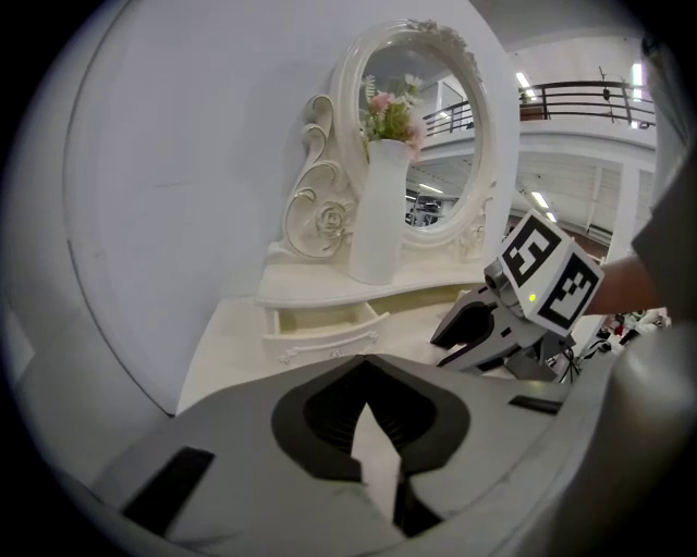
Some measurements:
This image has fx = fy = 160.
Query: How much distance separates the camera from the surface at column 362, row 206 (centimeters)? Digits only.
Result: 26.1
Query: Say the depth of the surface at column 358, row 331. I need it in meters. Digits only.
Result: 0.207
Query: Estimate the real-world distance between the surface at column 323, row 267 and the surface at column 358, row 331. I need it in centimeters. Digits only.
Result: 16.7
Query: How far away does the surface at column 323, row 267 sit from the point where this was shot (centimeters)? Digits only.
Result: 33.0
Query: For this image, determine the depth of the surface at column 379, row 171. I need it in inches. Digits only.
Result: 9.2
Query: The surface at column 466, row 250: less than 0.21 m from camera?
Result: No.
